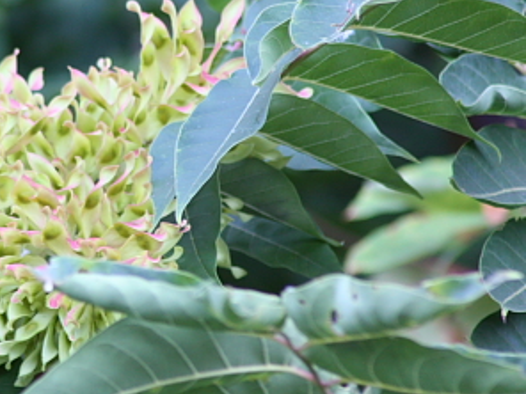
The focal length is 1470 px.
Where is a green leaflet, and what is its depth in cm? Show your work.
Location: (382, 82)
Edge pixels: (304, 55), (473, 132)
Apparent size = sqrt((473 - 304)^2 + (132 - 55)^2) = 186 px
True size ≈ 8.4 cm
Depth = focal length * true size / apparent size = 1470 * 8.4 / 186 = 66.4 cm
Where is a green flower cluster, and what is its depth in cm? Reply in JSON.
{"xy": [20, 169], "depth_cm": 69.8}
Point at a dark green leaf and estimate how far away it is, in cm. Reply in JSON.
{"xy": [137, 371], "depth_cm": 53.6}
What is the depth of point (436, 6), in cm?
65.8
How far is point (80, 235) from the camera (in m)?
0.688
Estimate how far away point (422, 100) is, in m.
0.671
